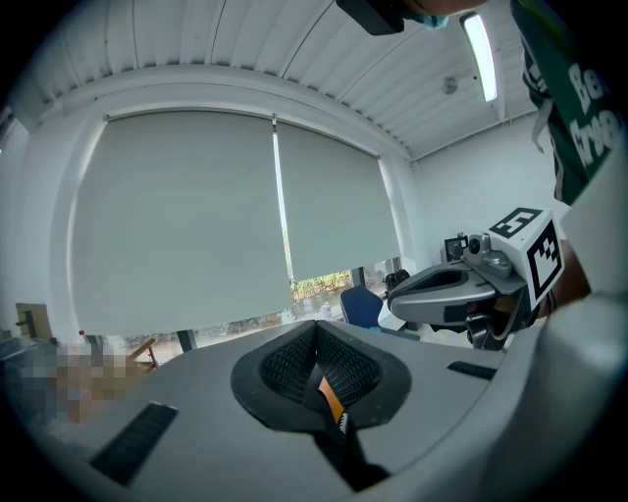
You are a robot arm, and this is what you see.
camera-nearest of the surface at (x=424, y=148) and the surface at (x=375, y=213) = surface at (x=375, y=213)
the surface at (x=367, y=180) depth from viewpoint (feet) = 7
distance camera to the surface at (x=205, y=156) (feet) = 3
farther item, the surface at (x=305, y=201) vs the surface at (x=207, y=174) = surface at (x=305, y=201)
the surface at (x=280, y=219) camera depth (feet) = 4
